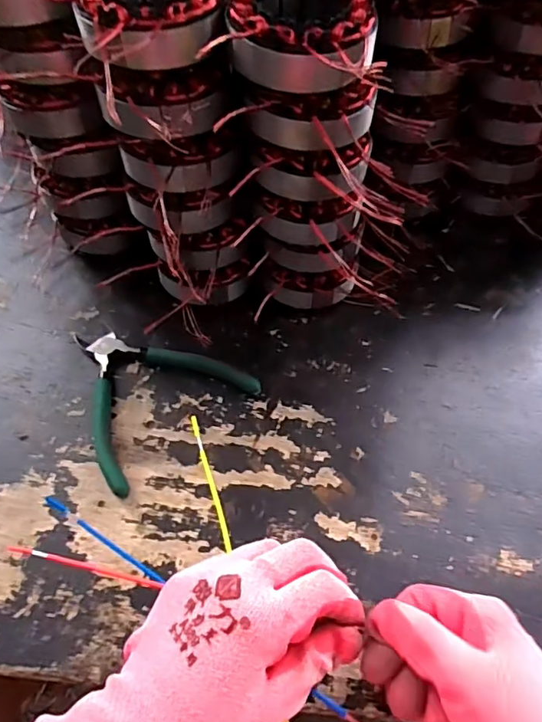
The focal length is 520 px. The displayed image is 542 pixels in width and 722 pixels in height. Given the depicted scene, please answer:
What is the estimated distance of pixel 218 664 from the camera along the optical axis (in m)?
0.23

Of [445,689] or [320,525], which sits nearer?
[445,689]

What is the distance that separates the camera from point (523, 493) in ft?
1.21

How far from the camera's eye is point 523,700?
0.22 metres

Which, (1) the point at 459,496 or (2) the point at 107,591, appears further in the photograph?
(1) the point at 459,496

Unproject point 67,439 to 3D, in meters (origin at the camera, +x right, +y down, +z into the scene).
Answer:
(-0.149, 0.058, 0.391)

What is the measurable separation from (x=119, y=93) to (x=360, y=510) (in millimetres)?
308

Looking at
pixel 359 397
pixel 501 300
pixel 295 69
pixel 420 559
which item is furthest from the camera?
pixel 501 300

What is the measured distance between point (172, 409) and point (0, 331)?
167 mm

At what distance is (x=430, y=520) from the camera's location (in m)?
0.36

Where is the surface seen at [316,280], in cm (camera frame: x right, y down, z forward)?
(3.9, -6.8, 44.1)

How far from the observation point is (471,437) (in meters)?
0.40

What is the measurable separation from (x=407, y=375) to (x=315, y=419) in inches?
3.47

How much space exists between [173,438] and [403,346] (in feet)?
0.67

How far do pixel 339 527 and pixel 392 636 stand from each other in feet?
0.34

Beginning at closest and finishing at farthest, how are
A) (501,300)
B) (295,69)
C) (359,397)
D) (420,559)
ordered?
(295,69), (420,559), (359,397), (501,300)

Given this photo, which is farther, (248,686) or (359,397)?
(359,397)

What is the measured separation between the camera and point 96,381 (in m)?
0.42

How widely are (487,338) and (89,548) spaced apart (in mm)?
353

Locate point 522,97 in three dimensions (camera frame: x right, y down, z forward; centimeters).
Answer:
(21.3, -22.3, 43.6)

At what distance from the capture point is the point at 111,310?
1.522ft

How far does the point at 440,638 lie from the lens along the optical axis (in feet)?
0.79

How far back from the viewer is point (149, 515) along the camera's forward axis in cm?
35.9
